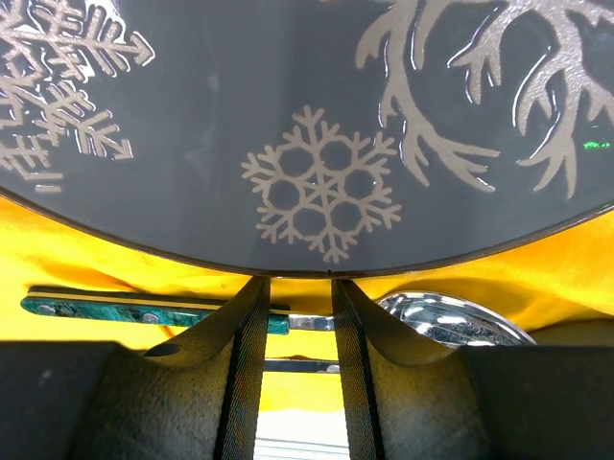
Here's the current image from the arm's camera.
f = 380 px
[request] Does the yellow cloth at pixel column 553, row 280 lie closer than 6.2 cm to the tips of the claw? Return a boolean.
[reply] false
